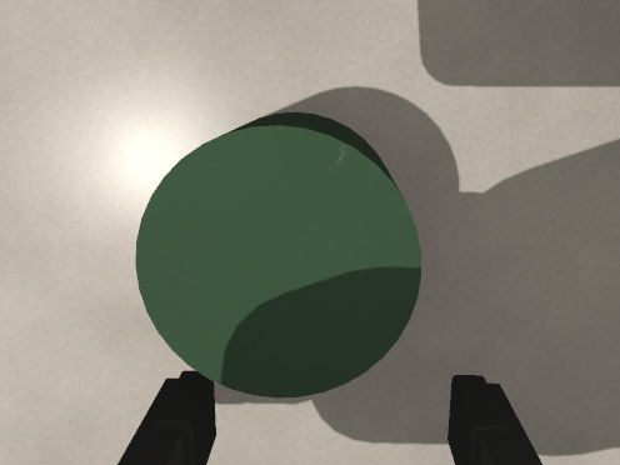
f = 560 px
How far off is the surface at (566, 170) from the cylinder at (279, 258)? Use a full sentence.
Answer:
The real-world distance between the cylinder at (279, 258) and the surface at (566, 170) is approximately 62 mm.
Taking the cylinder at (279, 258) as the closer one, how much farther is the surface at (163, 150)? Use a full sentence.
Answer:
The additional distance from the camera to the surface at (163, 150), beyond the cylinder at (279, 258), is 30 mm.
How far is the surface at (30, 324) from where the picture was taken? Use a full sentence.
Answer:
The depth of the surface at (30, 324) is 120 mm.
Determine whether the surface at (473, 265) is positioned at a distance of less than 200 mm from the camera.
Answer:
Yes
